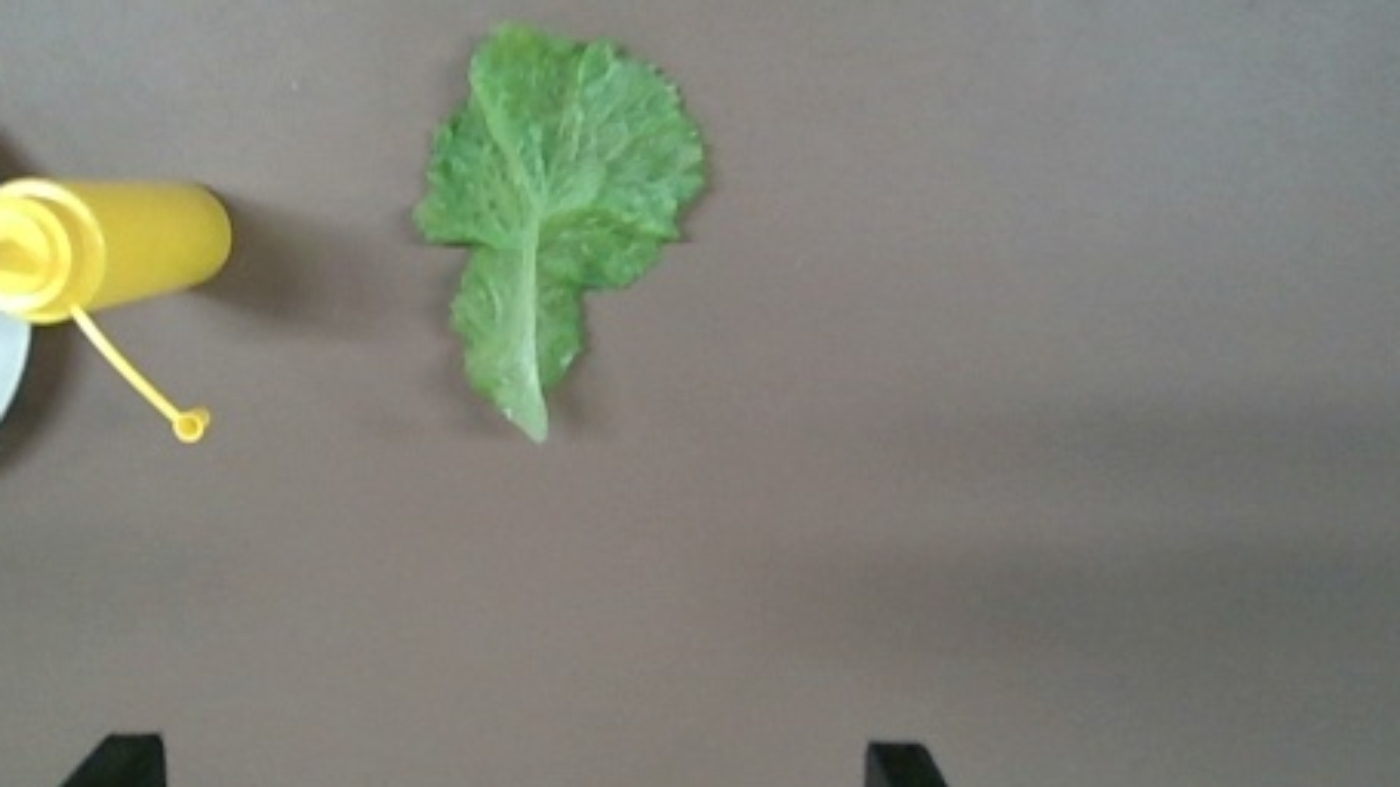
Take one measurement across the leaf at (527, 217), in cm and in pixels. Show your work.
Real size ≈ 13.8 cm
Opposite edges: (455, 325), (634, 60)
Apparent size = √((634 - 455)² + (325 - 60)²) = 320 px
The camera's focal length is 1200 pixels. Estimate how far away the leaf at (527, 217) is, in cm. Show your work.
Distance = focal length × real size / apparent size = 1200 × 13.8 / 320 = 51.8 cm
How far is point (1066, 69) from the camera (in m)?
0.516
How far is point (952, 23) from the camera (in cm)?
51.4
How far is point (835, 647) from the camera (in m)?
0.557
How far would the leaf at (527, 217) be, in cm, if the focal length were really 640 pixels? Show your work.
Distance = focal length × real size / apparent size = 640 × 13.8 / 320 = 27.6 cm
